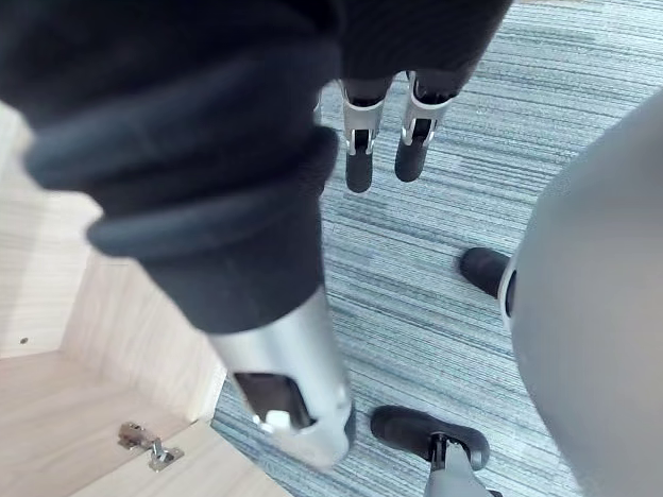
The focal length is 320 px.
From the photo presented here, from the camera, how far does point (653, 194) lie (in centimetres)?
11.0

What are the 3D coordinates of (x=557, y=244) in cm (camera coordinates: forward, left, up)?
(13.6, -9.4, 0.1)

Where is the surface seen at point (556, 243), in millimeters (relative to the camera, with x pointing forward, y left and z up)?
(137, -94, 2)

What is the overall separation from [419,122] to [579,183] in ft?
0.237

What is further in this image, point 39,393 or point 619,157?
point 39,393

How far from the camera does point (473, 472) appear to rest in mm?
511

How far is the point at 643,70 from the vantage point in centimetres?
52.5

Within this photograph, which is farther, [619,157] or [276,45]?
[619,157]

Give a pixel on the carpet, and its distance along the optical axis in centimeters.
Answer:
(461, 142), 58.7 centimeters

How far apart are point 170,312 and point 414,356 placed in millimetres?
457

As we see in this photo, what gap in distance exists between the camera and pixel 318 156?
0.162 ft

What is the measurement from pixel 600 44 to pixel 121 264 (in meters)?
0.952

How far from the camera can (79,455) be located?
0.404 m

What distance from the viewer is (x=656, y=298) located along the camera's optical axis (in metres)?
0.105

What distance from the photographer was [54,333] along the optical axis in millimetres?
627

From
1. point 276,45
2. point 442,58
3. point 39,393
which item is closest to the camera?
point 276,45

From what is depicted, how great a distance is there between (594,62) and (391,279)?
491 mm

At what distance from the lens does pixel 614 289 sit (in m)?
0.114
